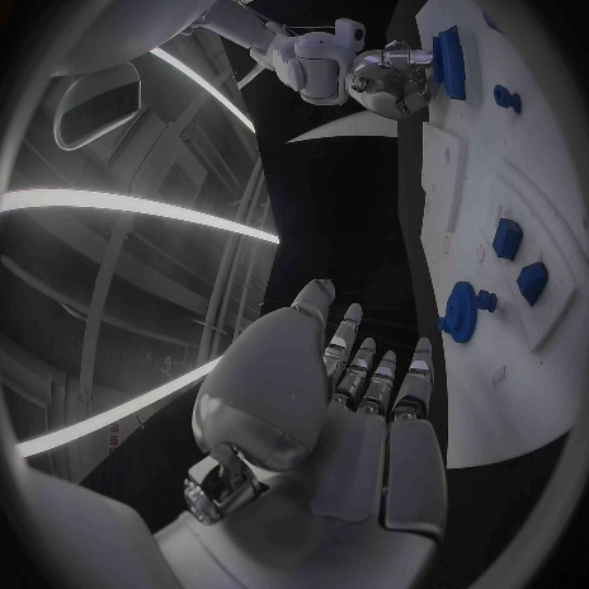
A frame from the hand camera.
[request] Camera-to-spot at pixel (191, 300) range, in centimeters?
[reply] 205.5
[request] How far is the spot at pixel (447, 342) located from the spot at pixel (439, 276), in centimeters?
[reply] 8.5
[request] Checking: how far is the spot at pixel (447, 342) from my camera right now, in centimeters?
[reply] 18.6
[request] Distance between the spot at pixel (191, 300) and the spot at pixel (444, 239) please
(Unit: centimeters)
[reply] 246.6
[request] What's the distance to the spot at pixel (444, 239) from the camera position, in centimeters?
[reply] 19.5
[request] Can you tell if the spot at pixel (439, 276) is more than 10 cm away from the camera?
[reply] Yes
